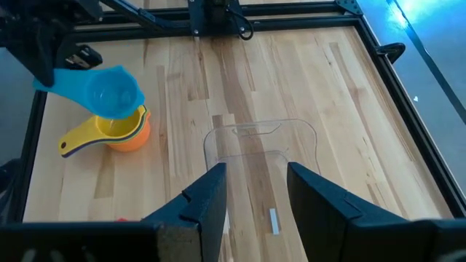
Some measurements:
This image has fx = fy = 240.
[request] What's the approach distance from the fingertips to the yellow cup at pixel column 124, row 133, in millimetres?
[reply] 278
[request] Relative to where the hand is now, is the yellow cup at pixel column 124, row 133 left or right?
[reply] left
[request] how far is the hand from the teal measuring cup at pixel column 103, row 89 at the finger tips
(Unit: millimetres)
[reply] 281
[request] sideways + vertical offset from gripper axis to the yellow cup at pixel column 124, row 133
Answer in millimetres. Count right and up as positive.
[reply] -204, -88
